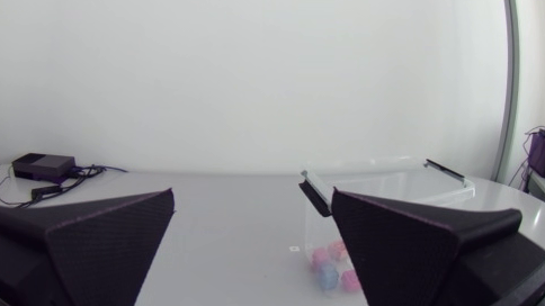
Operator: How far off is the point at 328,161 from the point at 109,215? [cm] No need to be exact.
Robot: 83
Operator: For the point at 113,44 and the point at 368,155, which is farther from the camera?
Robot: point at 368,155
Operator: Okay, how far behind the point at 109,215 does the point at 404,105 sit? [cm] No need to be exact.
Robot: 79
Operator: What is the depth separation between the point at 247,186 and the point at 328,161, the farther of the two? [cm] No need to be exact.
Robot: 12
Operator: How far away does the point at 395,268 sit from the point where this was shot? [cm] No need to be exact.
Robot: 7
